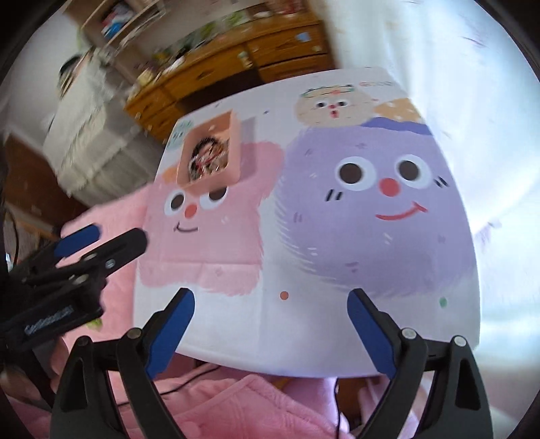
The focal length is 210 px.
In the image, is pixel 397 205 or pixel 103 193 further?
pixel 103 193

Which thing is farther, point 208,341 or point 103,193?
point 103,193

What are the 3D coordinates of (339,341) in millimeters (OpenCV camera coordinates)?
(90, 144, 236)

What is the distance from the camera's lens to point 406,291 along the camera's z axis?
224 millimetres

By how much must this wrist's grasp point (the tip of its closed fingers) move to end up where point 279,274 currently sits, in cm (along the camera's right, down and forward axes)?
(1.1, 2.4, 16.6)

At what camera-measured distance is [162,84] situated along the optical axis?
775mm

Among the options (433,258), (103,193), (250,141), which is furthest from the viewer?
(103,193)

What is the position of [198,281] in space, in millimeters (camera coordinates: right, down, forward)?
(-128, 85, 342)

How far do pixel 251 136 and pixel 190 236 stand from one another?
24.5cm

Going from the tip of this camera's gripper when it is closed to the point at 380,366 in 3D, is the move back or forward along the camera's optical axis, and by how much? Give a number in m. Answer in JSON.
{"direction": "back", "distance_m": 0.065}

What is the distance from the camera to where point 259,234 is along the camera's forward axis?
1.073ft

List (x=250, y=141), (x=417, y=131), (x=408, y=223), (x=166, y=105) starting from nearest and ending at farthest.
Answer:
1. (x=408, y=223)
2. (x=417, y=131)
3. (x=250, y=141)
4. (x=166, y=105)

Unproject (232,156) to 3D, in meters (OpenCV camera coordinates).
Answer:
(-0.071, -0.141, 0.359)

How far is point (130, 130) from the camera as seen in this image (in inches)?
40.58

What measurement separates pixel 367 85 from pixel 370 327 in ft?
1.678

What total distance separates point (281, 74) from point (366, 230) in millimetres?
912

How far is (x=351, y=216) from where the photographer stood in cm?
28.4

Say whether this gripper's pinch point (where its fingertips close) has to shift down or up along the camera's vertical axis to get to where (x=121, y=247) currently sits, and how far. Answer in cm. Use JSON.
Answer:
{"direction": "up", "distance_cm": 2.7}

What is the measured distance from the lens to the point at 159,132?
110.8cm

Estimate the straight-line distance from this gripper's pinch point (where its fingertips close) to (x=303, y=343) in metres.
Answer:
0.174

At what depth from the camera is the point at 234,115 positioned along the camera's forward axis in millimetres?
405

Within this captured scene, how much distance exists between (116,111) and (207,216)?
49.99 inches

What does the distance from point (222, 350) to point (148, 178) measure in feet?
5.305

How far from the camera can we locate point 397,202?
0.265 m

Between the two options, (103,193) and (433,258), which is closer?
(433,258)

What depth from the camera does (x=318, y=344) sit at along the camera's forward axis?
244 millimetres

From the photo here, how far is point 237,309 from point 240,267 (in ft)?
0.219
